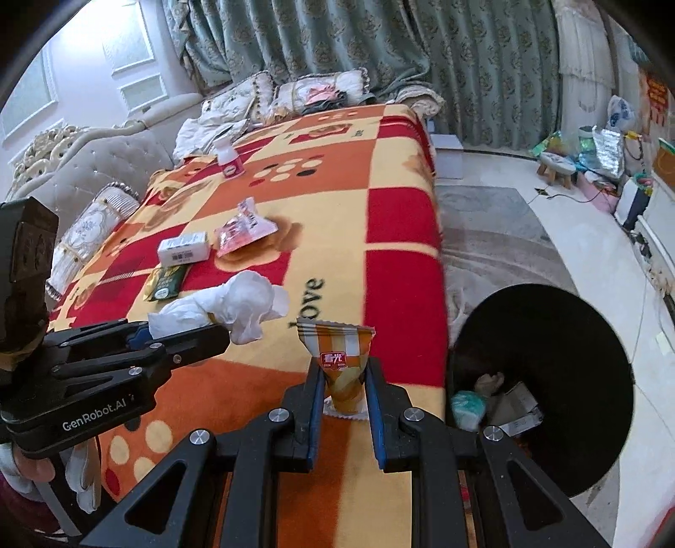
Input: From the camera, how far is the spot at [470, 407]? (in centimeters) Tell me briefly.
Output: I'd estimate 27.5 centimetres.
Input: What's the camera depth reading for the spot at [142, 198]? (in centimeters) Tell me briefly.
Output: Looks like 100.1 centimetres.
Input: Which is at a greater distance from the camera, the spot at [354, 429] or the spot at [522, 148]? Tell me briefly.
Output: Looks like the spot at [522, 148].
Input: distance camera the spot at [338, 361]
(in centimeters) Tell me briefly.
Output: Its depth is about 10.2 centimetres.
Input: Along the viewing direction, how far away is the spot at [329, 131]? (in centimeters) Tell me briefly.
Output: Maybe 59.9 centimetres.
